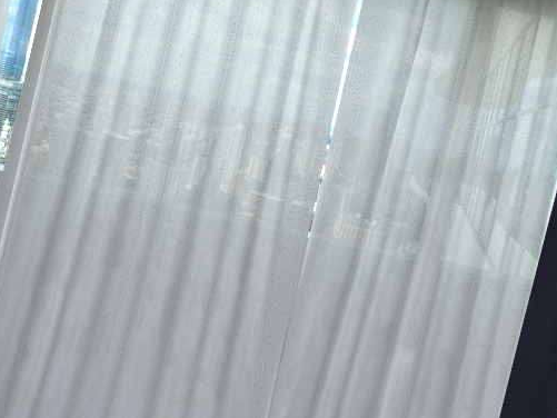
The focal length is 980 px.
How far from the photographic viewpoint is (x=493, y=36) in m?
3.77

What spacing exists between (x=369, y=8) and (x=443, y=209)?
0.84 m

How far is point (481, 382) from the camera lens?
390cm

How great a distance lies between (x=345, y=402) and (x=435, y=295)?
55 centimetres

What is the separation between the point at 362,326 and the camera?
12.6ft

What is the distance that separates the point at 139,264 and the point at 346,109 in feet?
3.24

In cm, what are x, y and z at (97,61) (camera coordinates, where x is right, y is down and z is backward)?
(-67, -55, -364)

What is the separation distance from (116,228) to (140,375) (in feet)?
1.91

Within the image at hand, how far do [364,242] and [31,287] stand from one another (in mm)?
1267

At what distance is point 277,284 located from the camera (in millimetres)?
3825

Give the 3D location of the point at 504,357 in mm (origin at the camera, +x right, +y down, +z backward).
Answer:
(899, 588, -3934)

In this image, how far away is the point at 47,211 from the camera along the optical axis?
12.4 ft

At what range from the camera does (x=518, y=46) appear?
376 centimetres

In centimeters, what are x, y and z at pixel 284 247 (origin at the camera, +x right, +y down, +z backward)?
(2, 15, -382)

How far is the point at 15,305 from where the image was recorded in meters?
3.80

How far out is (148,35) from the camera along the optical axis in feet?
12.3

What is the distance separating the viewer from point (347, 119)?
3.78 metres

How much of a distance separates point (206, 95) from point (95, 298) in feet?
2.87
